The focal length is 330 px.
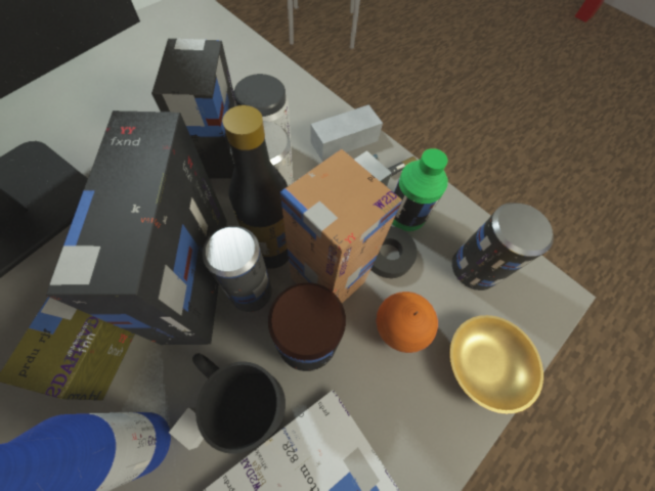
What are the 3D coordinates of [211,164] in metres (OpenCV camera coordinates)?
(-0.167, -0.117, 0.479)

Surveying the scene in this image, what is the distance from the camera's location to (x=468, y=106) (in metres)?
1.94

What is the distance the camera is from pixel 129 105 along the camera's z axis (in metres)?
0.56

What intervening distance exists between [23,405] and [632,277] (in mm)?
2059

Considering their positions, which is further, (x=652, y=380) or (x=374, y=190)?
(x=652, y=380)

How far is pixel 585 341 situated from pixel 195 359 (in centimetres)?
160.4

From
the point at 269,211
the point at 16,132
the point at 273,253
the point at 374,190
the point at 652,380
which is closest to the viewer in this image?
the point at 374,190

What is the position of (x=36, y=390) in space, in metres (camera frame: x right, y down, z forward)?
(-0.270, 0.134, 0.310)

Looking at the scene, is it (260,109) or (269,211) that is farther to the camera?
(260,109)

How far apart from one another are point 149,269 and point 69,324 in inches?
6.73

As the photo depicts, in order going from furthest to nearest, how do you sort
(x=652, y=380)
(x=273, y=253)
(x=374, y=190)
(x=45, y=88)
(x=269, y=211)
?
(x=652, y=380)
(x=45, y=88)
(x=273, y=253)
(x=269, y=211)
(x=374, y=190)

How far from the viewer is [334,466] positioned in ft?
1.13

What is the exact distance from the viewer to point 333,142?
508mm

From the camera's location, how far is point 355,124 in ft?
1.71

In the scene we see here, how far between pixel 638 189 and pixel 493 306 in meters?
1.93

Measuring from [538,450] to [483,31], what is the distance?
245.9cm

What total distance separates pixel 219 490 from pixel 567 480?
53.77 inches

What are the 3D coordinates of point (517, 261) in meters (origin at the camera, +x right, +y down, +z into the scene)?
(0.205, 0.017, 0.359)

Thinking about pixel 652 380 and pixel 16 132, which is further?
pixel 652 380

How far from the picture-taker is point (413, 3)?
2367mm

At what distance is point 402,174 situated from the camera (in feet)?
1.38

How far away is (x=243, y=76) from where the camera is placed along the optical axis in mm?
611

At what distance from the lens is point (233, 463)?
0.35 meters
